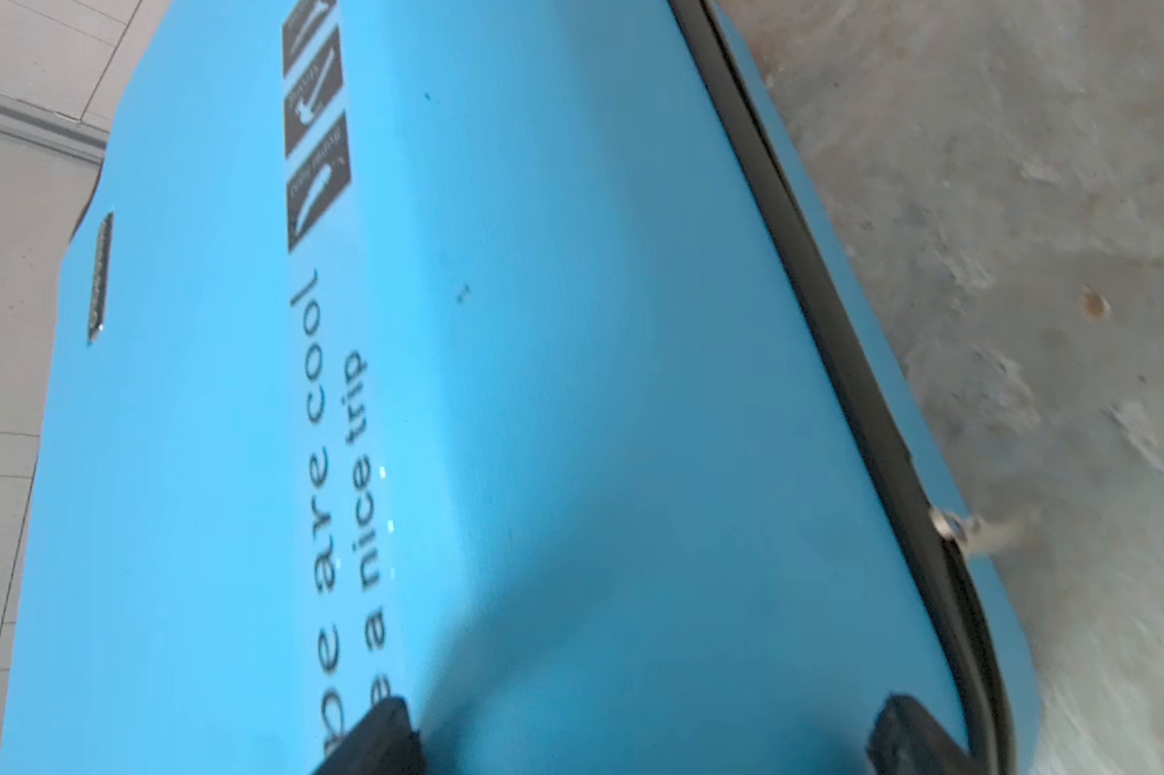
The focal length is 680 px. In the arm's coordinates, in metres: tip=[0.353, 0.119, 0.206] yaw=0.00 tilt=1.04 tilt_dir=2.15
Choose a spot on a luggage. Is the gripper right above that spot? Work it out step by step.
Luggage: at (487, 437)
Where the gripper would land: (623, 737)
Offset right in the image ~ -0.010 m
Offset up in the image ~ 0.038 m
Image right, in the arm's axes = (cos(yaw), sin(yaw)) = (cos(0.00), sin(0.00)) = (1.000, 0.000)
Image up, in the arm's axes = (-sin(yaw), cos(yaw)) = (0.000, 1.000)
Move = offset right * image right + offset up * image up = -0.010 * (1.000, 0.000) + 0.038 * (0.000, 1.000) = (-0.010, 0.038) m
New position = tip + move = (0.353, 0.119) + (-0.010, 0.038) = (0.343, 0.157) m
Length of the move = sqrt((-0.010)**2 + 0.038**2) = 0.039 m
Lined up (within 0.02 m)? 0.039 >= 0.02, so no
